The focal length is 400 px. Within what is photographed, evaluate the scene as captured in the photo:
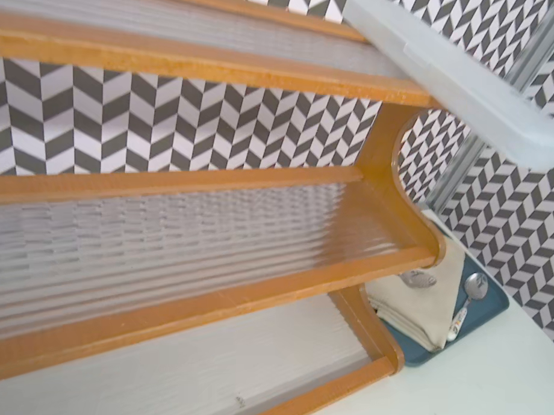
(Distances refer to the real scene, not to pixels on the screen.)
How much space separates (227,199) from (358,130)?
33.5 cm

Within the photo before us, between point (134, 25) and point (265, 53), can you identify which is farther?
point (265, 53)

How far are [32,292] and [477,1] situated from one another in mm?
628

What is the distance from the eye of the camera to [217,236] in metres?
0.318

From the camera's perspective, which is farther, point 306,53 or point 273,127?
point 273,127

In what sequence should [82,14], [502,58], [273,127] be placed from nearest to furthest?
1. [82,14]
2. [273,127]
3. [502,58]

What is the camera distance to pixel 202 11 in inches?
10.00

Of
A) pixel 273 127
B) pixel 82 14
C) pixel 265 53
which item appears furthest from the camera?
pixel 273 127

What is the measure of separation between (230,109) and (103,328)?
1.040ft

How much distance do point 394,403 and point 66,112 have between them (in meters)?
0.449

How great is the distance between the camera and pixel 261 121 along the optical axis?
524 millimetres

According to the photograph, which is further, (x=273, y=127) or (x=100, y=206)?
(x=273, y=127)

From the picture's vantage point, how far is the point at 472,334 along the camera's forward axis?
1.908 feet

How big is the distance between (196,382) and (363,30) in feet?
1.089

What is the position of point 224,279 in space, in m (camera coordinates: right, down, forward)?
(-0.036, 0.050, 0.286)

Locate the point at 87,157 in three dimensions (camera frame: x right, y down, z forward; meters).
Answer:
(-0.195, -0.045, 0.433)

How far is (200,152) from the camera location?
50.4cm

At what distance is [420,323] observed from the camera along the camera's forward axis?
528mm

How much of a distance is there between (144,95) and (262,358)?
28.4 cm

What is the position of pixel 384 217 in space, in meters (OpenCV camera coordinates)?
(0.115, 0.012, 0.425)

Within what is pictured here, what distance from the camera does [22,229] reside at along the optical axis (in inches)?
10.41

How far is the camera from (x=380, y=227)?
16.16 inches

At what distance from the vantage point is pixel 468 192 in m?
0.831
